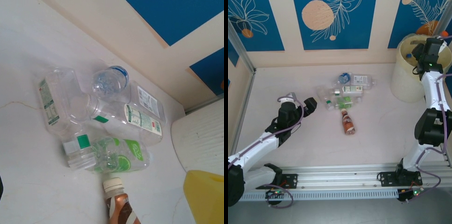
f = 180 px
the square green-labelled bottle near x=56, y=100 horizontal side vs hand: Left.
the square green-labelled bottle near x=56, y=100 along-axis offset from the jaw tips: 17.8 centimeters.
